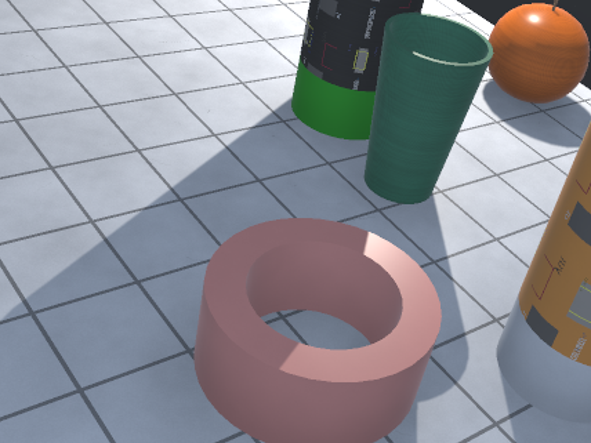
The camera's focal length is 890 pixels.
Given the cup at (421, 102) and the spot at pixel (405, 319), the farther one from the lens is the cup at (421, 102).
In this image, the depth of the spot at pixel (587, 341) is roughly 41.6 cm.
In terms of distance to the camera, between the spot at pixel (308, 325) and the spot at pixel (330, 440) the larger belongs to the spot at pixel (308, 325).
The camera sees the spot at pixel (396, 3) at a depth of 57.0 cm.
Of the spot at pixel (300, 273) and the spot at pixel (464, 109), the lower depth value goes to the spot at pixel (300, 273).
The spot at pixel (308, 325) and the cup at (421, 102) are 15.2 cm apart.
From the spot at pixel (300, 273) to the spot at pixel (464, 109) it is 15.7 cm.
